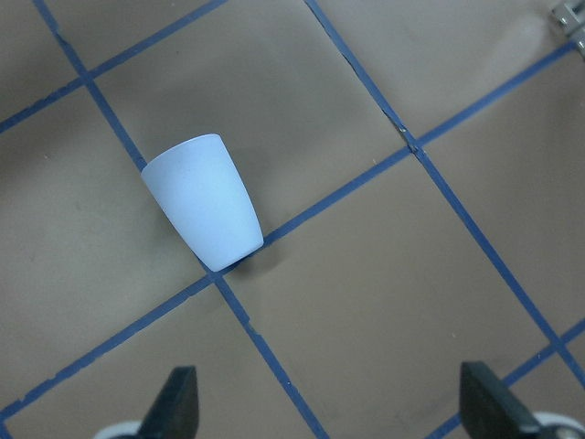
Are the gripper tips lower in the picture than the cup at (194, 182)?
yes
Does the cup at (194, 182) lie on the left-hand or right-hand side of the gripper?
left
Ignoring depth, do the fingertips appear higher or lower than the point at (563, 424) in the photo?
higher
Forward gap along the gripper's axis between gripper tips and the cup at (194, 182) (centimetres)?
19.4
